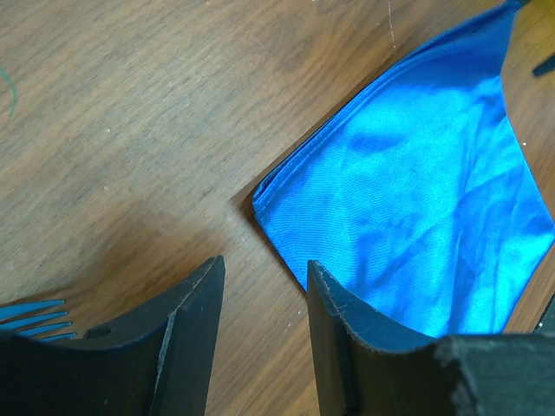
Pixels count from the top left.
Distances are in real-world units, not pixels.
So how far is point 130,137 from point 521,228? 345mm
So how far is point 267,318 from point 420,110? 190mm
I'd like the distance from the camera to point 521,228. 320mm
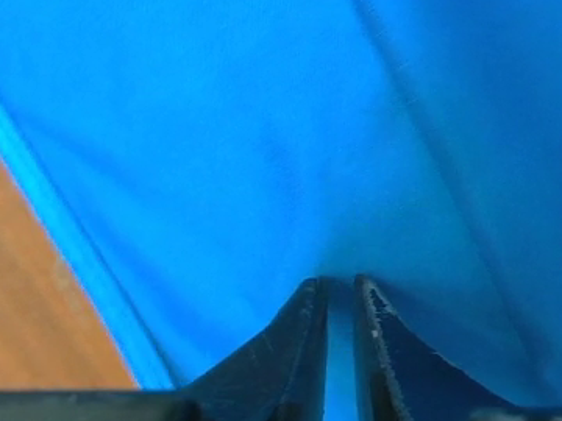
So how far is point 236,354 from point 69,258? 101mm
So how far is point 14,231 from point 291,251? 93mm
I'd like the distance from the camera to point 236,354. 100mm
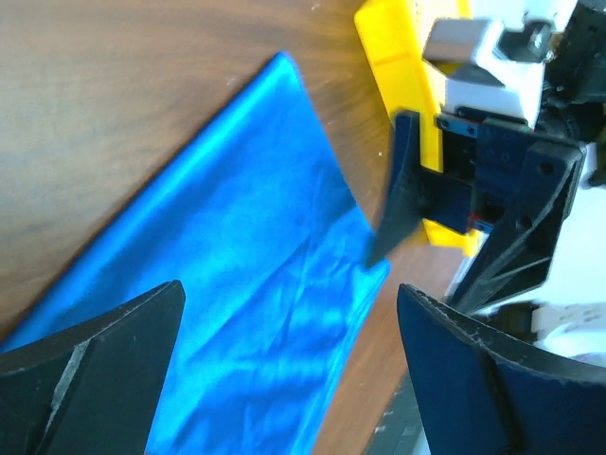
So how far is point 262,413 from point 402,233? 171mm
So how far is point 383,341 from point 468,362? 366mm
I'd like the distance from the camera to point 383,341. 432mm
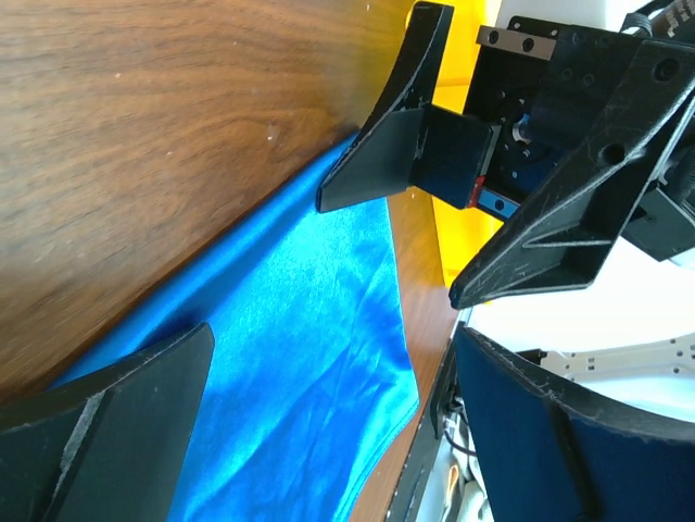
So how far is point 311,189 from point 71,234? 119mm
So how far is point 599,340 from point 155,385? 920mm
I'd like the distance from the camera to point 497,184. 240mm
